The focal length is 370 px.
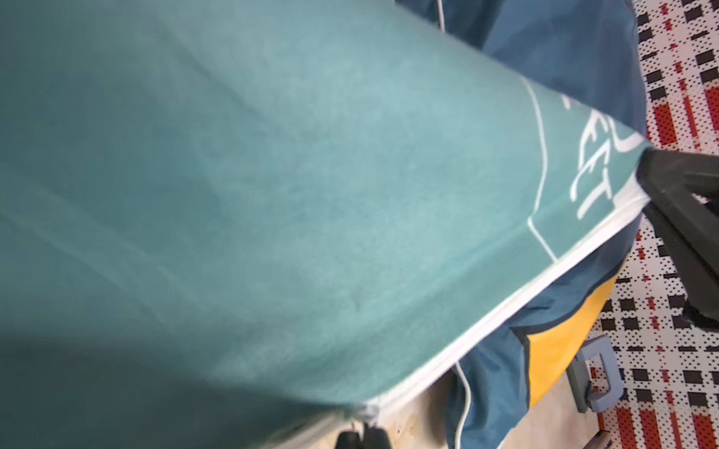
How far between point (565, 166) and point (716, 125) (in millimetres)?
705

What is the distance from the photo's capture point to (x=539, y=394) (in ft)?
0.91

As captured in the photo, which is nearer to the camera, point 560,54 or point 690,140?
point 560,54

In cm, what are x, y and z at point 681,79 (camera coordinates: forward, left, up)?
(64.9, -54.7, 23.0)

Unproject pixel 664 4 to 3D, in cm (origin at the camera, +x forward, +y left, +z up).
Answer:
(67.9, -53.7, 36.3)

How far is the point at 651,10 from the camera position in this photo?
69.1cm

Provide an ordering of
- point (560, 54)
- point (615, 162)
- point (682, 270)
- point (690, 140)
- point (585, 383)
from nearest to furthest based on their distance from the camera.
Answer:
point (615, 162), point (682, 270), point (560, 54), point (585, 383), point (690, 140)

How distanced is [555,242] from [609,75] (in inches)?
8.26

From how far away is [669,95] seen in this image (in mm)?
658

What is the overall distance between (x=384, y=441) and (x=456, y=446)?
0.651 ft

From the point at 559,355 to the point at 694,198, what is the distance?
14.7 centimetres

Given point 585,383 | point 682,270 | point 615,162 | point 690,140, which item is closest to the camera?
point 615,162

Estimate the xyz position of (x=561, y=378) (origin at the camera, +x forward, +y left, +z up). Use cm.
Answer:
(51.7, -28.1, -20.2)

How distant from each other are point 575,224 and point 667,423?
2.262 feet

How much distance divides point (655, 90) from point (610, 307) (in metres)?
0.37

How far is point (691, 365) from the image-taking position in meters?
0.59

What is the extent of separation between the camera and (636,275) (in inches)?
25.74

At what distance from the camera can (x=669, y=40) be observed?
668mm

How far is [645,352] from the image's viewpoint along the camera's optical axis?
2.073 ft

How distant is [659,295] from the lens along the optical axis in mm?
629

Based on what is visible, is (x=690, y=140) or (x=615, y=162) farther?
(x=690, y=140)

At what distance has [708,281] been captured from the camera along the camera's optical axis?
0.17 metres
